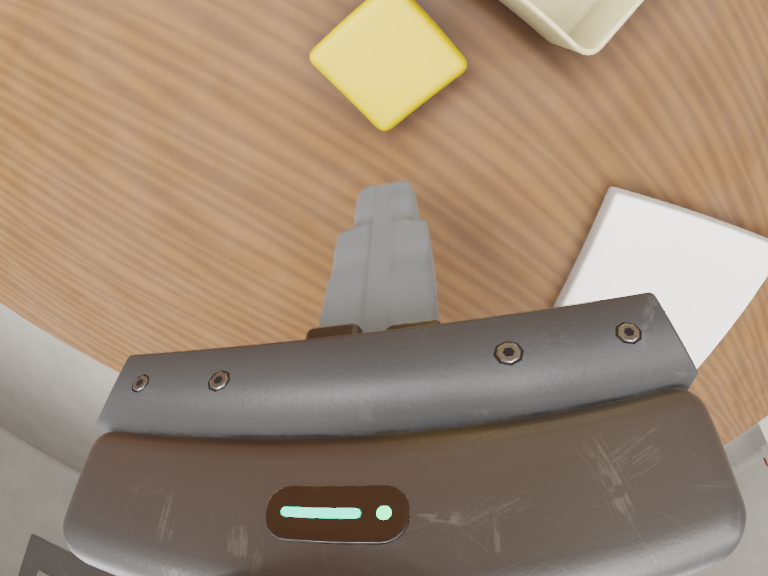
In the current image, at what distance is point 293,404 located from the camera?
6.0cm

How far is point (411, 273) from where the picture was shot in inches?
3.90

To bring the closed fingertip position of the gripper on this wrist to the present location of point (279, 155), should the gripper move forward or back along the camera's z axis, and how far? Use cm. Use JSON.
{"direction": "forward", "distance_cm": 8.0}

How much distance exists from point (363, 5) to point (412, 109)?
0.195 ft

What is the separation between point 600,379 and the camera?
5.2 cm

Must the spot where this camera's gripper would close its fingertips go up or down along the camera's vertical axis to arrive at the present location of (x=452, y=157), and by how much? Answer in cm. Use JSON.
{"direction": "up", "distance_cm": 4.7}

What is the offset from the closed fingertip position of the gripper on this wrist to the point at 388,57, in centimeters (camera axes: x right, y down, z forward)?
(0.0, -8.1, 2.2)

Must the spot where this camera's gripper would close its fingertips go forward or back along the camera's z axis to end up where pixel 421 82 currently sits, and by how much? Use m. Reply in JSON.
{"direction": "forward", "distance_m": 0.030}

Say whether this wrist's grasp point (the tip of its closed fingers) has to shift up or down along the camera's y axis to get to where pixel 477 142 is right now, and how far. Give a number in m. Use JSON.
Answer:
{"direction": "up", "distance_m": 0.055}

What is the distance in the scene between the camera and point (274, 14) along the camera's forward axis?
0.174 m

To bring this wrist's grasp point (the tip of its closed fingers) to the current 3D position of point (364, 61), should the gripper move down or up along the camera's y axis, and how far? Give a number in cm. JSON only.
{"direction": "up", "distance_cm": 7.9}

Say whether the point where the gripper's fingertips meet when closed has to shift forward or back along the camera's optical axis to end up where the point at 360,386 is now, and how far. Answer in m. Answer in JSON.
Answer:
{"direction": "back", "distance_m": 0.089}

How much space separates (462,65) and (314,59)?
7.3 cm

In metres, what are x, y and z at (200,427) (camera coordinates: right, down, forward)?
(-0.031, 0.024, 0.060)

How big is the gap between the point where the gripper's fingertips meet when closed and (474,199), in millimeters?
114

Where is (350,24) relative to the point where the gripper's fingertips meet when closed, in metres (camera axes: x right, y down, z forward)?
(-0.018, -0.094, 0.012)

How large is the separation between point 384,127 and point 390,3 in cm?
6.5

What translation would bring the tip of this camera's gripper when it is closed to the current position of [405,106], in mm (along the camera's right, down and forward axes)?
(9, -61, 39)

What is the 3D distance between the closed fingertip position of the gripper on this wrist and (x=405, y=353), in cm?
9.5

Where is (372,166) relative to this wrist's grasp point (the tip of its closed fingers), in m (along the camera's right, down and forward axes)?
(-0.009, -0.042, 0.084)
